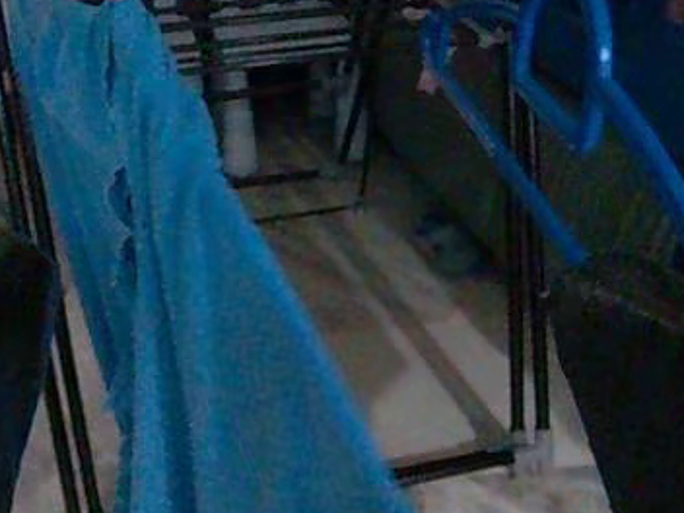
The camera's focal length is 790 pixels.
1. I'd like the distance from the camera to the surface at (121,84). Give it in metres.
0.258 m
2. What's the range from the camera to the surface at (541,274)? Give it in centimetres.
93.3 cm
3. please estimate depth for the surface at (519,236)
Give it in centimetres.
91.6 cm
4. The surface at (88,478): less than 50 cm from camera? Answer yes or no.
no
